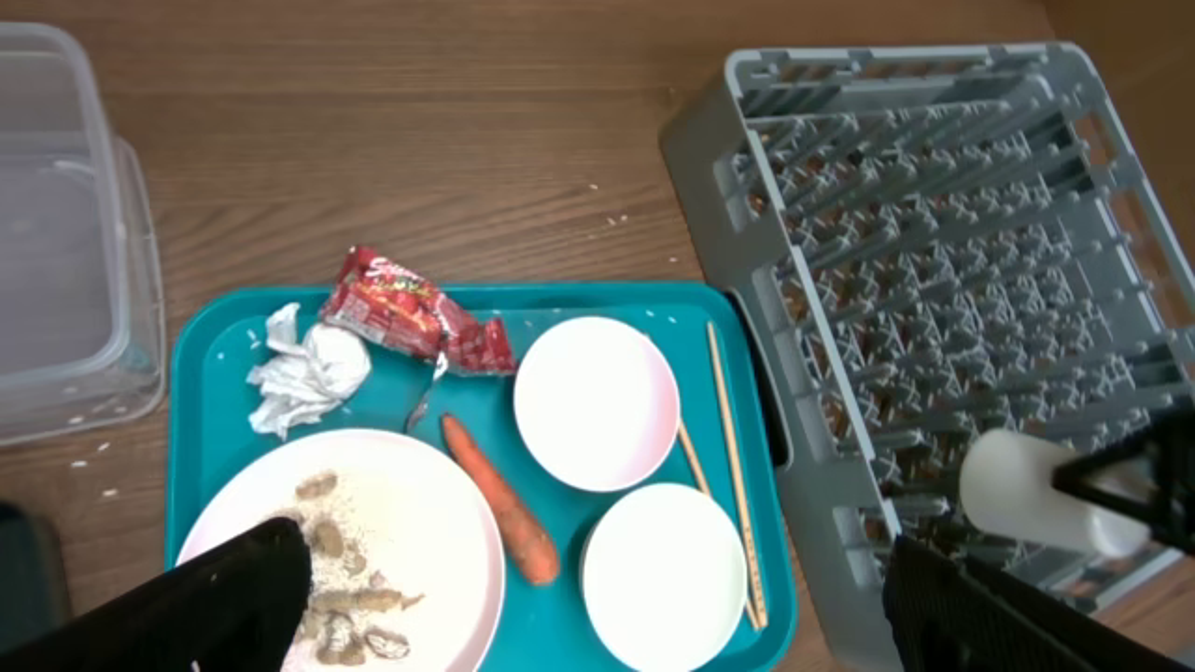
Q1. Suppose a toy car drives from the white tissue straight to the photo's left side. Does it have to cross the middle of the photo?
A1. No

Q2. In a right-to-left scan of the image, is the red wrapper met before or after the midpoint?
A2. After

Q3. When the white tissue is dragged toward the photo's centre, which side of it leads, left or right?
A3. Right

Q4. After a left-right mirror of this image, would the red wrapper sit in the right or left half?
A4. Right

